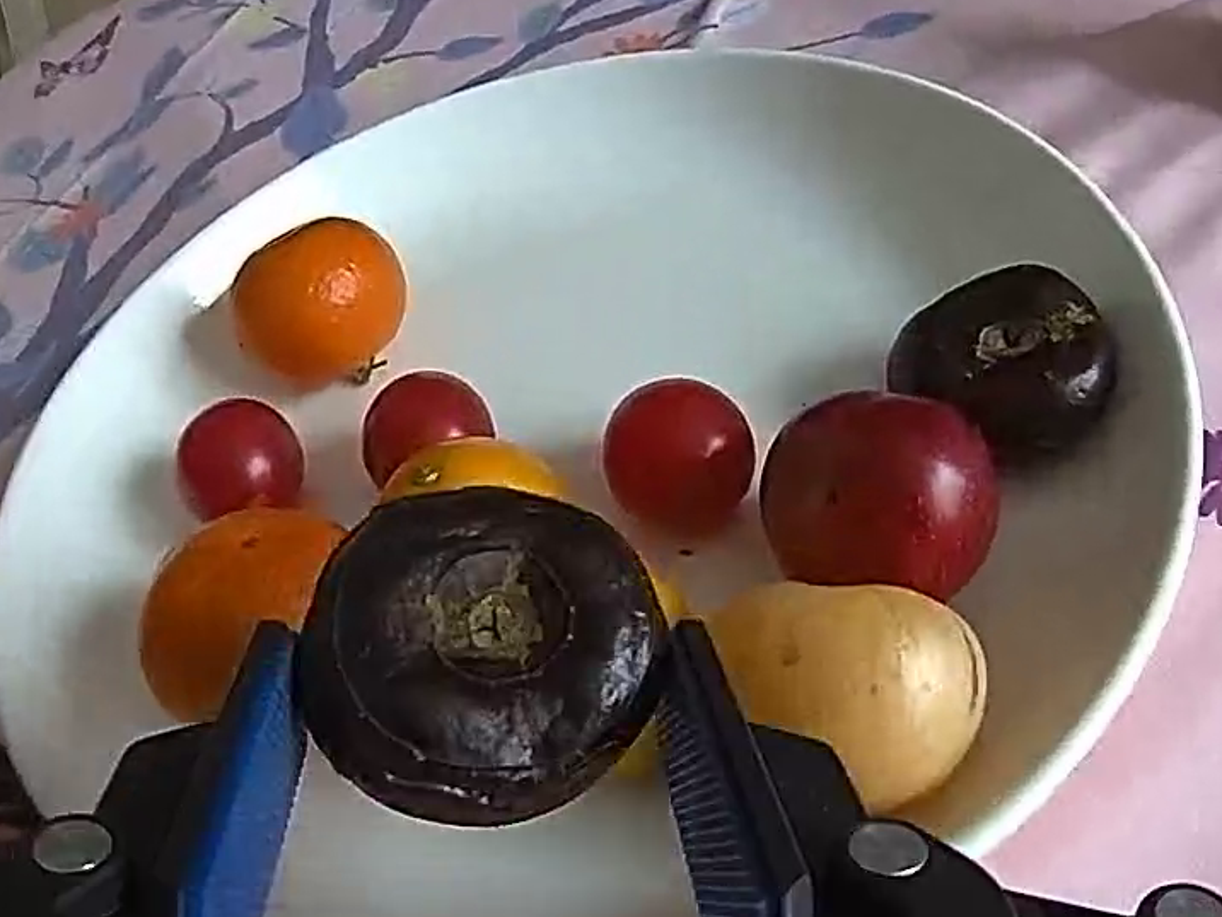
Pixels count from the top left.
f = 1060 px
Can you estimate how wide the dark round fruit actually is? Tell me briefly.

Somewhere near 3.9 cm.

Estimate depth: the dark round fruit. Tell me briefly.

Around 11.2 cm.

